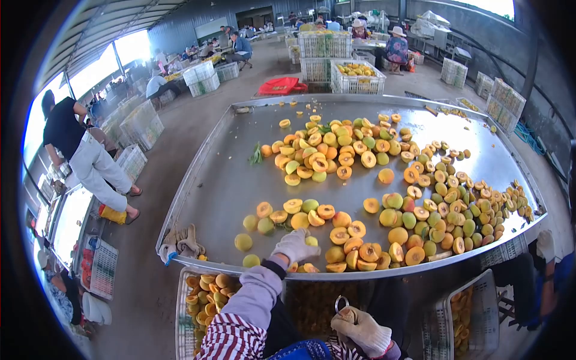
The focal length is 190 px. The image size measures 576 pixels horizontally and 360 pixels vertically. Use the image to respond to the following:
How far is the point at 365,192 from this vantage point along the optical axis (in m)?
0.683

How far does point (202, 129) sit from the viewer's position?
1910 mm

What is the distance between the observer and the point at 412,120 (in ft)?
3.211

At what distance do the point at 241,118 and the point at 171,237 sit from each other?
0.858 m

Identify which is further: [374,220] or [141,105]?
[141,105]

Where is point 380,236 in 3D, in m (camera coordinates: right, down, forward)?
(0.262, 0.185, 0.569)

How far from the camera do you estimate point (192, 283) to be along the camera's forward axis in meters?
0.632

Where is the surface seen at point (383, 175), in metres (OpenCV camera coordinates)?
(0.321, -0.024, 0.688)

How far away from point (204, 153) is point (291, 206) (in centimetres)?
62.0

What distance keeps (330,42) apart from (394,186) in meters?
1.536

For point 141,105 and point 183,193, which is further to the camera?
point 141,105

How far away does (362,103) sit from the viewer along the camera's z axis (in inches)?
44.87

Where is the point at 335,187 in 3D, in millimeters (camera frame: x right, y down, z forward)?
(125, 23, 715)

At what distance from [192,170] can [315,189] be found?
1.995ft

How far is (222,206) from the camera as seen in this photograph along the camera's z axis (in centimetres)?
70.6

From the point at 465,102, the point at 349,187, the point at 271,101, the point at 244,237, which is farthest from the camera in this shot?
the point at 465,102

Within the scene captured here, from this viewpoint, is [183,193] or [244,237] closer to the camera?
[244,237]

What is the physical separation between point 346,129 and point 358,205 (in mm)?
321

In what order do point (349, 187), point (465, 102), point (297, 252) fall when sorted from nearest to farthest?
point (297, 252), point (349, 187), point (465, 102)

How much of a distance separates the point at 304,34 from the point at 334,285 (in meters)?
2.002

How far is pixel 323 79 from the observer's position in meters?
1.726

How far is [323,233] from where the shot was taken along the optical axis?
2.035 ft

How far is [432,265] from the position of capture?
0.417 meters
